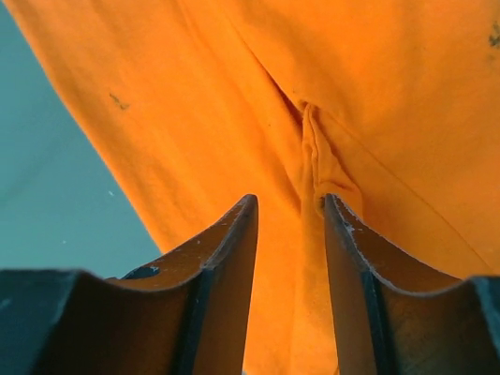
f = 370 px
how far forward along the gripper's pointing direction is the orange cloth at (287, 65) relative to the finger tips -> Approx. 6.1 centimetres.
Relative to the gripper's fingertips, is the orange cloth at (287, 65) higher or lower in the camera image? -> Higher.
